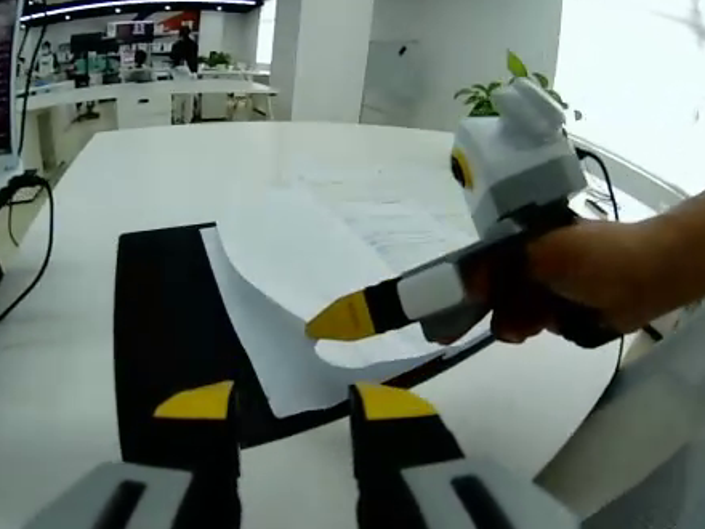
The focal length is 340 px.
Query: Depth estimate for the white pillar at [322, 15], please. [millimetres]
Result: Estimated at 2340mm.
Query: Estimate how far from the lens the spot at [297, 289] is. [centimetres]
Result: 34.8cm, roughly.
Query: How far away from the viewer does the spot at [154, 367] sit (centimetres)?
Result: Estimated at 23.0cm.
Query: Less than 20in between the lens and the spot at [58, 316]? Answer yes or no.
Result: yes
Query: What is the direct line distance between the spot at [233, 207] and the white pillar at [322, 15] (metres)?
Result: Around 2.773m.
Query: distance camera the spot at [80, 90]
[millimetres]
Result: I'd estimate 1863mm.
